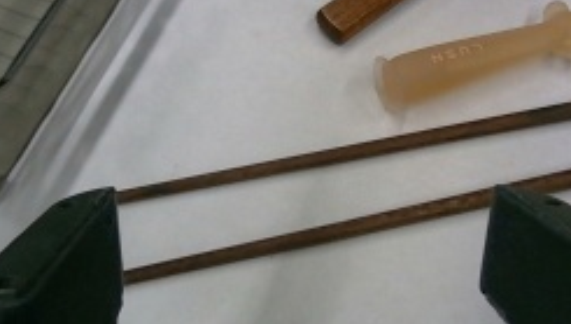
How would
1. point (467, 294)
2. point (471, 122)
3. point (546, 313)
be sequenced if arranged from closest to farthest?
point (546, 313)
point (467, 294)
point (471, 122)

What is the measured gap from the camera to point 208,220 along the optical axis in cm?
18.1

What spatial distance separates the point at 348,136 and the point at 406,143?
0.02 meters

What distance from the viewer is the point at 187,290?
171 mm

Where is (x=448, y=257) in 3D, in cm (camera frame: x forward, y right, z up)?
(17.2, 5.5, -3.2)

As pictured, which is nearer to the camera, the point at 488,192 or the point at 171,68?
the point at 488,192

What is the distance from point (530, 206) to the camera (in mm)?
86

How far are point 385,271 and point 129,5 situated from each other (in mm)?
153

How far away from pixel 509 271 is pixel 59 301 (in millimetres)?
75

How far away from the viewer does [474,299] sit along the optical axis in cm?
16.7

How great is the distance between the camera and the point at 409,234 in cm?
17.6

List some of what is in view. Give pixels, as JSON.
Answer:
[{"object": "clear bowl", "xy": [513, 40]}]

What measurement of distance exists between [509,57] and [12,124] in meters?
0.18

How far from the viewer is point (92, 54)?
209 mm

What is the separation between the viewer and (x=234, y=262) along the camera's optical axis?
175 millimetres

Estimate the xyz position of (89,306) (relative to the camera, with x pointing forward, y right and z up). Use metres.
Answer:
(0.080, -0.032, -0.023)

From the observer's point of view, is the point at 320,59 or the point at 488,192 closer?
the point at 488,192

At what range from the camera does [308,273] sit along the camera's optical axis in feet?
0.56
